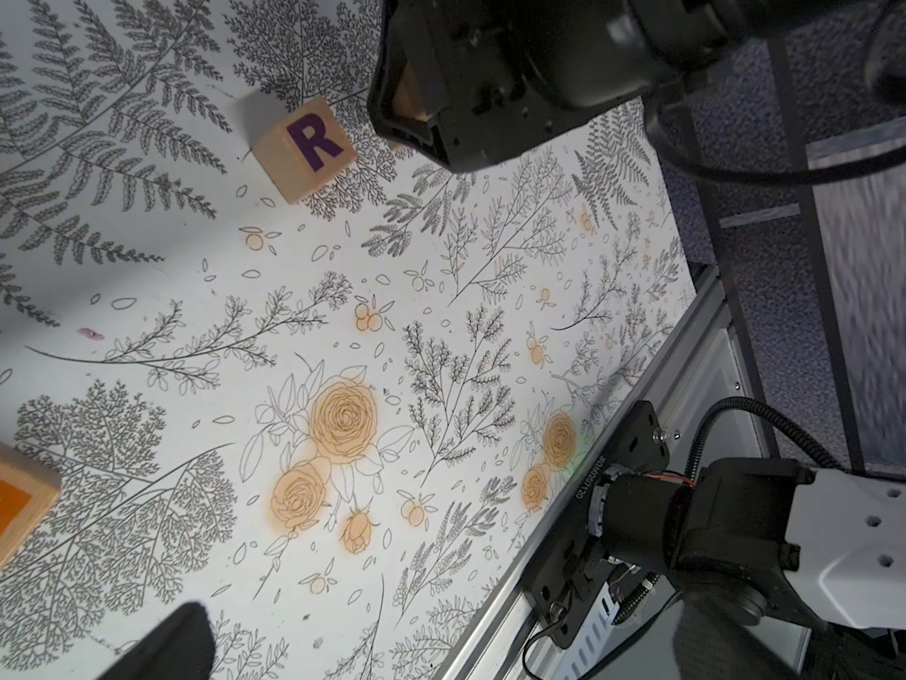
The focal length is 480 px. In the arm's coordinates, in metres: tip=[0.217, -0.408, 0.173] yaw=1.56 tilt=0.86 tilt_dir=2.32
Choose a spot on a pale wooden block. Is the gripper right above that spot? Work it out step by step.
Pale wooden block: at (306, 150)
Spot straight below the gripper: (215, 494)
Offset right in the image ~ 0.022 m
Offset up in the image ~ 0.140 m
Image right, in the arm's axes = (cos(yaw), sin(yaw)) = (cos(1.56), sin(1.56)) = (0.011, 1.000)
Image up, in the arm's axes = (-sin(yaw), cos(yaw)) = (-1.000, 0.011)
Move = offset right * image right + offset up * image up = 0.022 * (0.011, 1.000) + 0.140 * (-1.000, 0.011) = (-0.140, 0.024) m
New position = tip + move = (0.217, -0.408) + (-0.140, 0.024) = (0.077, -0.384) m
Distance to move = sqrt((-0.140)**2 + 0.024**2) = 0.142 m
Lined up (within 0.02 m)? 0.142 >= 0.02, so no
